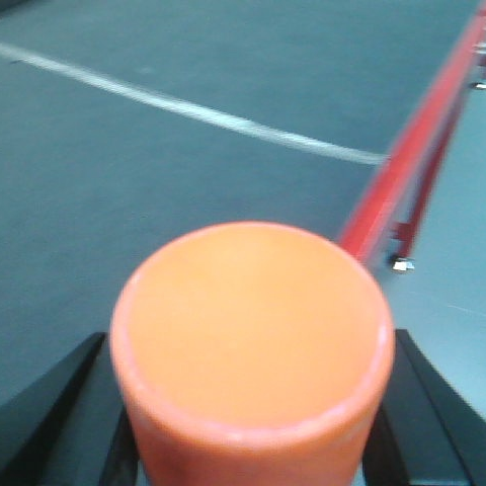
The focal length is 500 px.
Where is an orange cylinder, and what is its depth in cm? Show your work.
Position in the image: (251, 324)
Endpoints: (111, 353), (393, 353)
Size in pixels = 393 - 111 = 282 px
Real size ~ 4.7 cm
Distance from the camera = focal length * real size / size in pixels = 500 * 4.7 / 282 = 8.3 cm
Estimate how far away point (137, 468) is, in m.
0.098
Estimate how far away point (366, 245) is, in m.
0.516
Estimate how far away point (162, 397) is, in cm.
7.7
